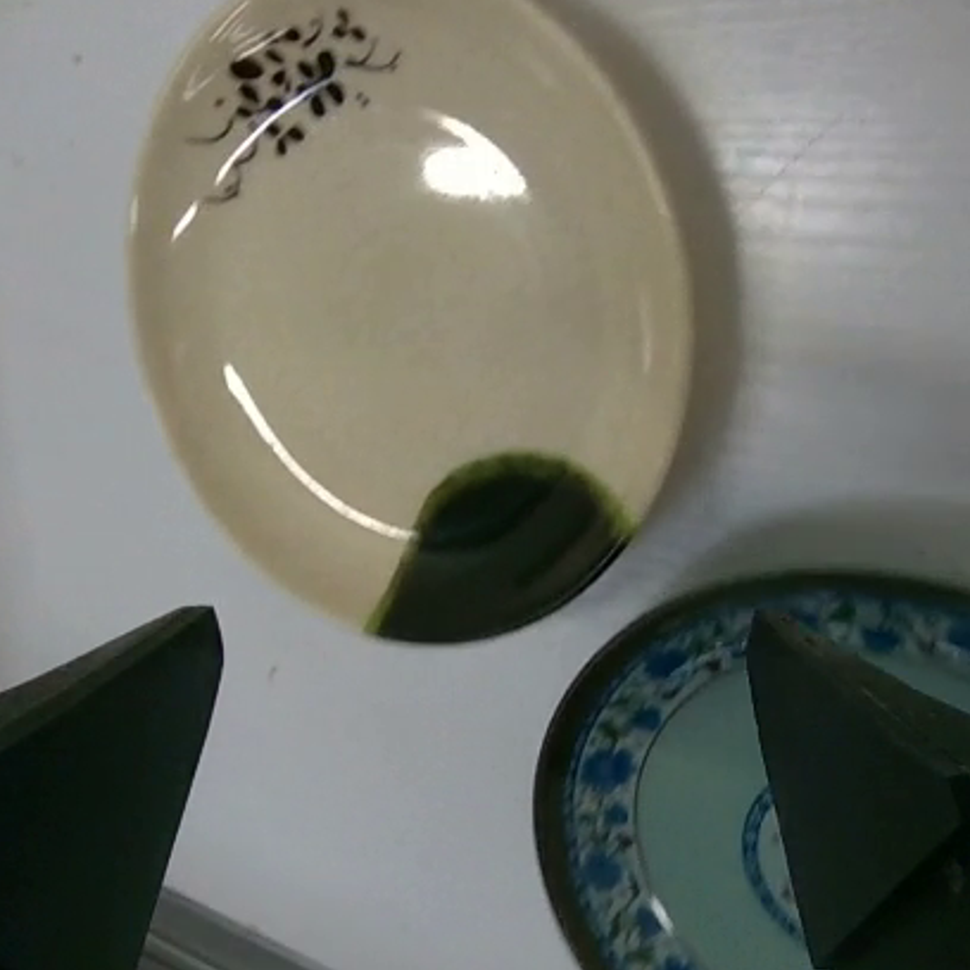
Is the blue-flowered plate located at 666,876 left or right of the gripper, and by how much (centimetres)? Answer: Should be 4.3 cm right.
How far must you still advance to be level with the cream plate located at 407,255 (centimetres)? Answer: About 10.4 cm along the axis.
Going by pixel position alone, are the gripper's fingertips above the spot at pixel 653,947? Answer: Yes.
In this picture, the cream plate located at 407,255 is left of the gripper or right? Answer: That's left.
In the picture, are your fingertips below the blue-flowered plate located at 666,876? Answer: No.
